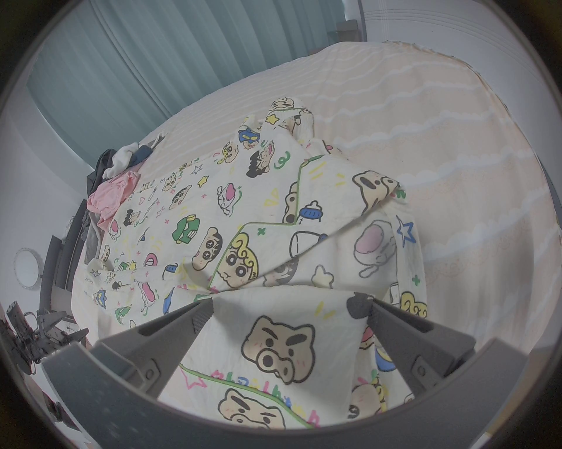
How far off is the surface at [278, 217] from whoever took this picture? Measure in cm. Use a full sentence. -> Measured from the camera, the surface at [278, 217] is 14.1 centimetres away.
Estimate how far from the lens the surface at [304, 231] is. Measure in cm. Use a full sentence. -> The camera sees the surface at [304, 231] at a depth of 11.8 centimetres.
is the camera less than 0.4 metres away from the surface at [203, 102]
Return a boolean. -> False
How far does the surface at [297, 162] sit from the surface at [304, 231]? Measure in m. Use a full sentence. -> Between the surface at [304, 231] and the surface at [297, 162], the distance is 0.071 metres.
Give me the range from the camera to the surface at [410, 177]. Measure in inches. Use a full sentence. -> From where the picture was taken, the surface at [410, 177] is about 4.9 inches away.
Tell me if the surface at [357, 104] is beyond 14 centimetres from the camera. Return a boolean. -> True
